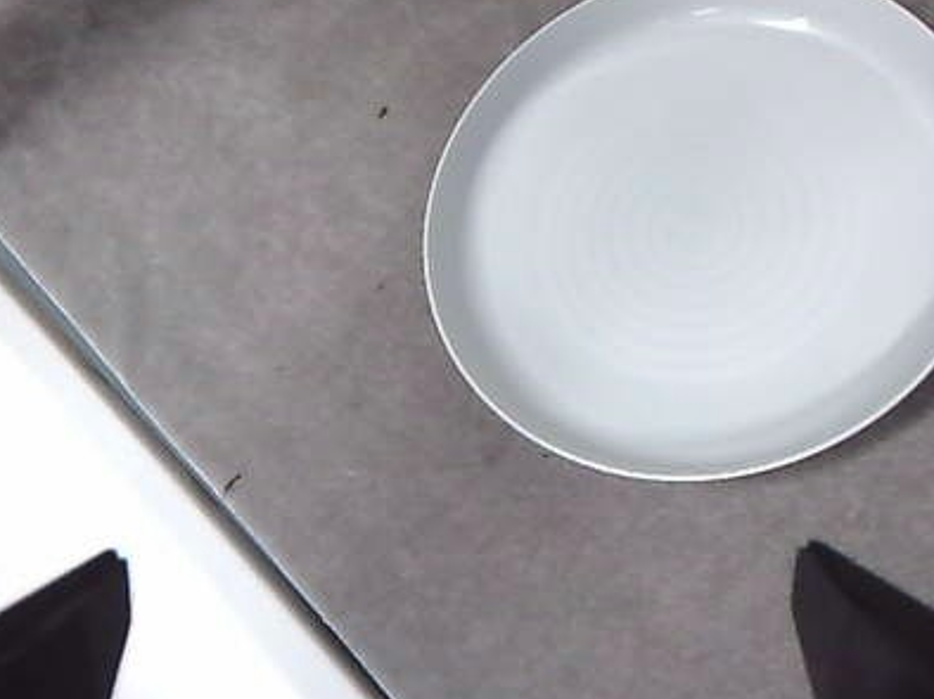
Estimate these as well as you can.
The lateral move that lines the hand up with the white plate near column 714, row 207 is 9 centimeters right.
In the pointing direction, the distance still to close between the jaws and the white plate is 25 centimeters.
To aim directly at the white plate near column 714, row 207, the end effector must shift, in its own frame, down.
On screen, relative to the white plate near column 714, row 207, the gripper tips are lower.
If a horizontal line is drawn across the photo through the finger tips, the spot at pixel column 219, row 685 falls below it.
